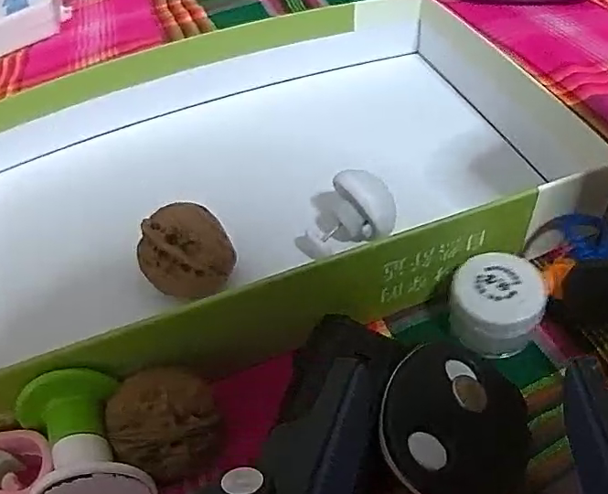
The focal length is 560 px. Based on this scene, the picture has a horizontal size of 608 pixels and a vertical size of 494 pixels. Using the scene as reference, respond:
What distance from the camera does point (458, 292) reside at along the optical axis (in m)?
0.151

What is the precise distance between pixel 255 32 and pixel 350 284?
146mm

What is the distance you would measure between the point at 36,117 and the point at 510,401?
22.6 cm

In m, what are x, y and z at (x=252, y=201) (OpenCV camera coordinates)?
(-0.020, -0.017, 0.212)

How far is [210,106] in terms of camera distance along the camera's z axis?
0.259 metres

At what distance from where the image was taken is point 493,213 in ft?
0.500

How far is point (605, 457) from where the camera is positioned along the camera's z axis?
7.6 centimetres

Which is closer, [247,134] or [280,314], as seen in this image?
[280,314]

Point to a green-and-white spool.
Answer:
[80,432]

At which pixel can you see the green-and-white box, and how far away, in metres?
(11, 368), 0.128 metres

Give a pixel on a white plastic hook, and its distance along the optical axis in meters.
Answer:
(351, 212), 0.185 meters

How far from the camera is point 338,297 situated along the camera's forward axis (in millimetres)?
154

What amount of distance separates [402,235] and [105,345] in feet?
0.268

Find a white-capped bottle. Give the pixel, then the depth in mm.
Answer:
[497,299], 148 mm

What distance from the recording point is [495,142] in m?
0.222

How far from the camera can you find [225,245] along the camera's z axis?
0.175 m

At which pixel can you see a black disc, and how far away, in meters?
(454, 427), 0.119 meters

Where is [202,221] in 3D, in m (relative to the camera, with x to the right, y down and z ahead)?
(-0.032, -0.007, 0.173)

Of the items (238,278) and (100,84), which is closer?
(238,278)

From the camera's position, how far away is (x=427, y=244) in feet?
0.495

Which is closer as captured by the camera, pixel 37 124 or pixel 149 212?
pixel 149 212

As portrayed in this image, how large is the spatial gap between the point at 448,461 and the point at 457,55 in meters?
0.188
